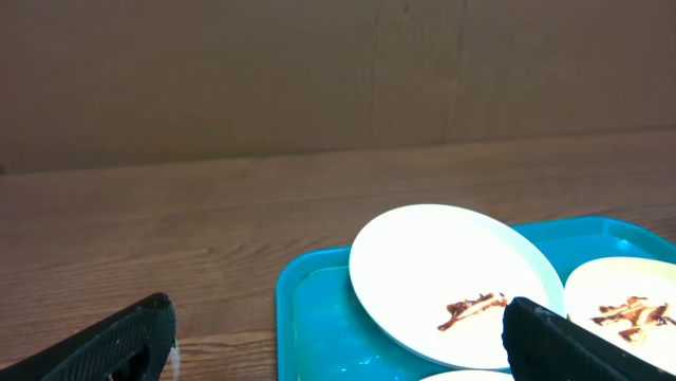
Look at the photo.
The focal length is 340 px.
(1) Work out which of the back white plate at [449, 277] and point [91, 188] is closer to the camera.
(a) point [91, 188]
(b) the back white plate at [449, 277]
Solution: b
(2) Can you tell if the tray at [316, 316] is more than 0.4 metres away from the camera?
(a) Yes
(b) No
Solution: b
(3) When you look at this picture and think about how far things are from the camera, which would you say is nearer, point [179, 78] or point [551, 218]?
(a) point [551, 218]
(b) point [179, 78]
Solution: a
